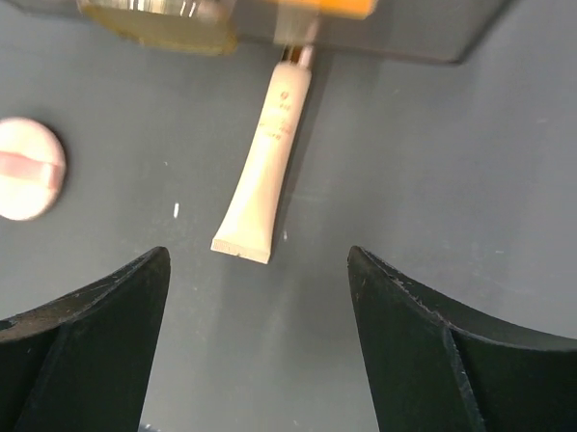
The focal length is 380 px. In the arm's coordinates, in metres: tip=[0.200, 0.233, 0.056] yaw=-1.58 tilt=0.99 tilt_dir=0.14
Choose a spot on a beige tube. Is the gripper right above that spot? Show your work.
Beige tube: at (243, 236)
Going straight down, the gripper lands at: (279, 252)
Offset right in the image ~ -0.018 m
Offset up in the image ~ 0.008 m
Image right, in the arm's axes = (cos(yaw), sin(yaw)) = (cos(-1.58), sin(-1.58)) = (-0.009, -1.000)
Image up, in the arm's axes = (-sin(yaw), cos(yaw)) = (1.000, -0.009)
Move = offset right * image right + offset up * image up = -0.018 * (-0.009, -1.000) + 0.008 * (1.000, -0.009) = (0.008, 0.018) m
Target = tip + move = (0.200, 0.233) + (0.008, 0.018) = (0.208, 0.251) m
Distance to move = sqrt(0.008**2 + 0.018**2) = 0.01970 m
Lined up (within 0.02 m)? 0.01970 < 0.02, so yes
